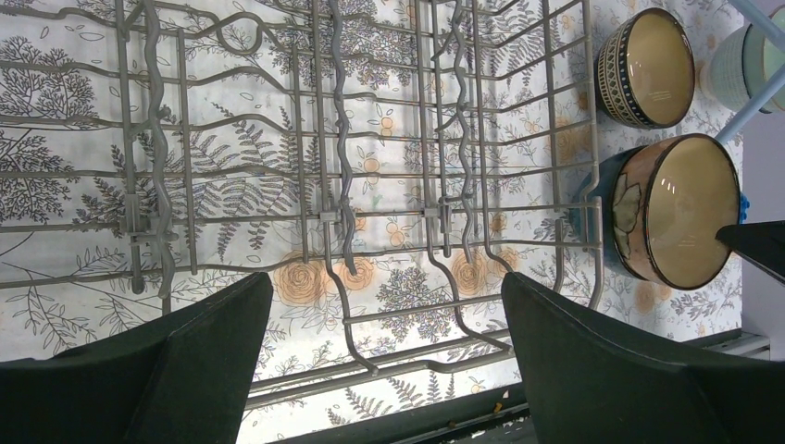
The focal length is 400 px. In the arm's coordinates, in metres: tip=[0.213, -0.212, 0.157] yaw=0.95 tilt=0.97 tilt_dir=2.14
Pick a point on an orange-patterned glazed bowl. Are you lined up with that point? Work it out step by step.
Orange-patterned glazed bowl: pixel (668, 191)
Going straight down, the gripper lands at: (292, 253)
Offset right in the image ≈ 0.324 m
Offset up in the image ≈ 0.050 m
Image right, in the arm's axes = (cos(yaw), sin(yaw)) = (cos(0.95), sin(0.95)) = (0.582, 0.813)
Image up, in the arm's axes = (-sin(yaw), cos(yaw)) = (-0.813, 0.582)
Move = offset right × image right + offset up × image up = 0.324 × (0.582, 0.813) + 0.050 × (-0.813, 0.582) = (0.148, 0.293) m
Goal = tip + move = (0.213, -0.212) + (0.148, 0.293) = (0.361, 0.081) m
Distance to move = √(0.148² + 0.293²) = 0.328 m
Lined up (within 0.02 m)? 0.328 ≥ 0.02, so no
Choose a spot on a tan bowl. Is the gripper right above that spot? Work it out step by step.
Tan bowl: pixel (644, 65)
Going straight down, the gripper lands at: (292, 253)
Offset right in the image ≈ 0.354 m
Offset up in the image ≈ 0.186 m
Image right, in the arm's axes = (cos(yaw), sin(yaw)) = (cos(0.95), sin(0.95)) = (0.582, 0.813)
Image up, in the arm's axes = (-sin(yaw), cos(yaw)) = (-0.813, 0.582)
Move = offset right × image right + offset up × image up = 0.354 × (0.582, 0.813) + 0.186 × (-0.813, 0.582) = (0.055, 0.396) m
Goal = tip + move = (0.213, -0.212) + (0.055, 0.396) = (0.268, 0.184) m
Distance to move = √(0.055² + 0.396²) = 0.400 m
Lined up (within 0.02 m)? 0.400 ≥ 0.02, so no
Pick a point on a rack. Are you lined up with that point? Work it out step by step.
Rack: pixel (475, 113)
Going straight down, the gripper lands at: (292, 253)
Offset right in the image ≈ 0.160 m
Offset up in the image ≈ 0.118 m
Image right, in the arm's axes = (cos(yaw), sin(yaw)) = (cos(0.95), sin(0.95)) = (0.582, 0.813)
Image up, in the arm's axes = (-sin(yaw), cos(yaw)) = (-0.813, 0.582)
Move = offset right × image right + offset up × image up = 0.160 × (0.582, 0.813) + 0.118 × (-0.813, 0.582) = (-0.003, 0.199) m
Goal = tip + move = (0.213, -0.212) + (-0.003, 0.199) = (0.210, -0.013) m
Distance to move = √((-0.003)² + 0.199²) = 0.199 m
Lined up (within 0.02 m)? 0.199 ≥ 0.02, so no
